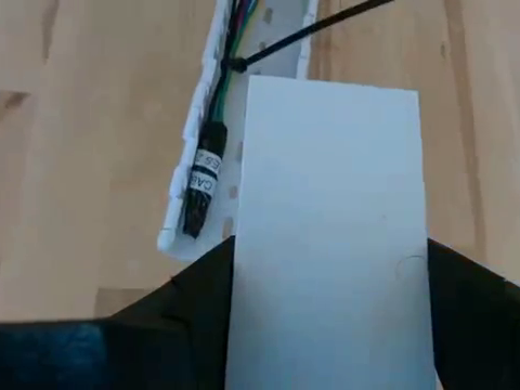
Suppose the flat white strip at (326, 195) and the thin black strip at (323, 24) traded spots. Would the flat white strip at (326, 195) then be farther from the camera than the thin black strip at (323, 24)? yes
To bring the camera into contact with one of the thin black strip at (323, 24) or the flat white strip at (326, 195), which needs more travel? the thin black strip
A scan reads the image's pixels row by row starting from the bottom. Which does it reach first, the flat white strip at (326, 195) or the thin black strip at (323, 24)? the flat white strip
